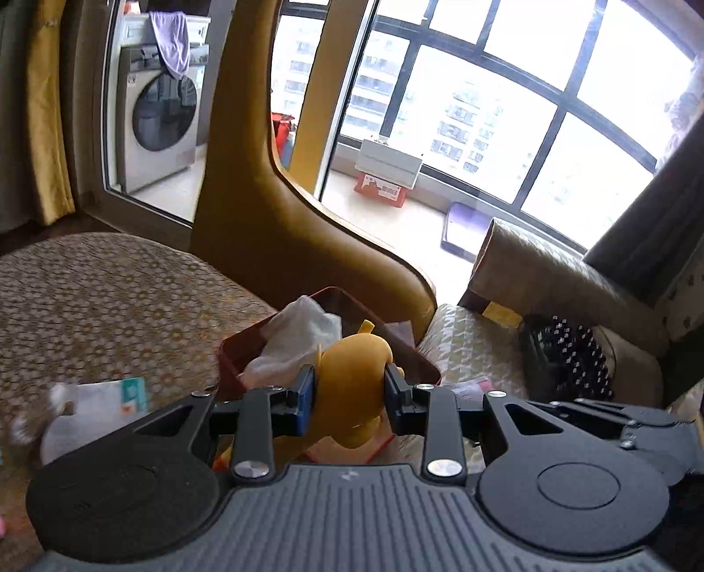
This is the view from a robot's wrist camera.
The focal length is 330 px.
**is the yellow toy located at (354, 374) nearer to camera compared to the spot at (342, 170)
(yes/no)**
yes

**What's the distance from my viewpoint to the spot at (179, 203)? [meters]**
around 1.52 m

**Where along the depth axis is the spot at (418, 127), counting from the camera? [meters]**
around 2.06 m

**From the camera's point of view, how much farther is the spot at (323, 19) than the spot at (336, 385)? [meters]**
around 1.61 m

**How much distance separates the camera from the spot at (424, 228)? [meters]**
around 2.01 m

**If I drew a straight line from the yellow toy located at (354, 374) to the spot at (336, 385), how long would it be? [meters]**
around 0.01 m

**Roughly how far is the spot at (418, 127) from the spot at (323, 19) in the actual scene? [meters]**
around 1.09 m

